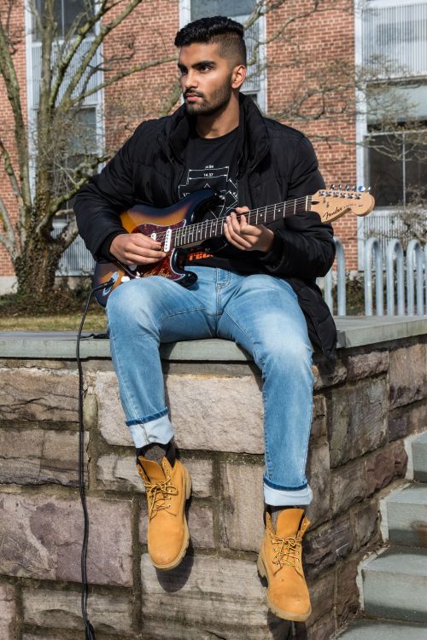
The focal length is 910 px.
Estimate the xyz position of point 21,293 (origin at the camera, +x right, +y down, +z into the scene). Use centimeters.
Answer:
(-346, -49, 1639)

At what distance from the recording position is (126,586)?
11.4ft

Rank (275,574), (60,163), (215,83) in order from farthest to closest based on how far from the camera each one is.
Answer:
(60,163), (215,83), (275,574)

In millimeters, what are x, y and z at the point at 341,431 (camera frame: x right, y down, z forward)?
(522, 456, 3709)

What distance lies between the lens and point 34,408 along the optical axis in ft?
12.1

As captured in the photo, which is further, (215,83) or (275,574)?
(215,83)

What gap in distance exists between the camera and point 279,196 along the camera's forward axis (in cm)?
351

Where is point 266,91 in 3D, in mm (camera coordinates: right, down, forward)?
(1060, -4613, 18312)

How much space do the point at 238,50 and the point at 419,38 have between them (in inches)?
581

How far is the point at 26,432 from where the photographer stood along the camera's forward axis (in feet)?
12.2

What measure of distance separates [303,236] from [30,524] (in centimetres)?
160

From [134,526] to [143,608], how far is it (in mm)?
309

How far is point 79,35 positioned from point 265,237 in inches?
513

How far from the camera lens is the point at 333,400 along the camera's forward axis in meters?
3.62

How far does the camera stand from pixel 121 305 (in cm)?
318

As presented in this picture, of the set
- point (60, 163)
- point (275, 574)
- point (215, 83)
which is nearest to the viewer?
point (275, 574)

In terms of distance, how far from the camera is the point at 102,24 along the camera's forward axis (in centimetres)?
1977

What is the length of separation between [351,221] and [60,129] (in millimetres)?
5965

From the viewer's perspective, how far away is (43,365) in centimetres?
367

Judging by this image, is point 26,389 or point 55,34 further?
point 55,34

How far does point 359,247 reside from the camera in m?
17.8

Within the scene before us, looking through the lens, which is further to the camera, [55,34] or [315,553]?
[55,34]

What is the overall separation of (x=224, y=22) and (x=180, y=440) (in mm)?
1676
